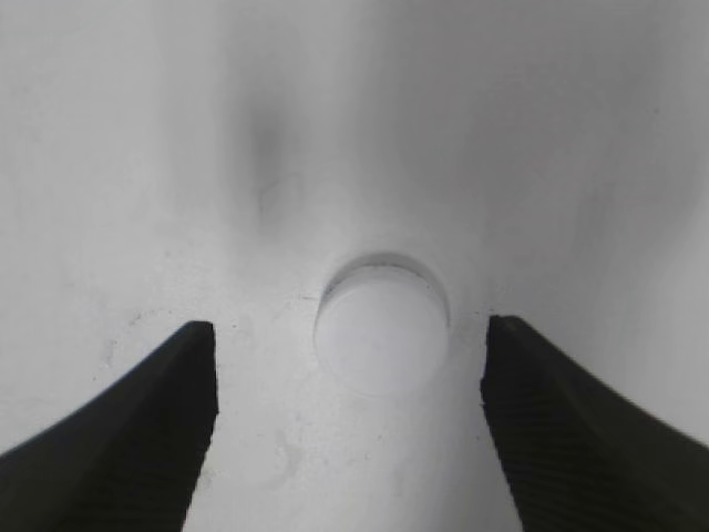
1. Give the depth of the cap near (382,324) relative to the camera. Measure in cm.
16.3 cm
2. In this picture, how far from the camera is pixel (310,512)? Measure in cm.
19.5 cm
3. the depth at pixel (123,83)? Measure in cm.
15.1 cm
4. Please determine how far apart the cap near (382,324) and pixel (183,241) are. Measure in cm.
6.5 cm
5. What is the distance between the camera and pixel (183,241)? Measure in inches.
6.5 in
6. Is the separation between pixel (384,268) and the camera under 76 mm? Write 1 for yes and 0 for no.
0
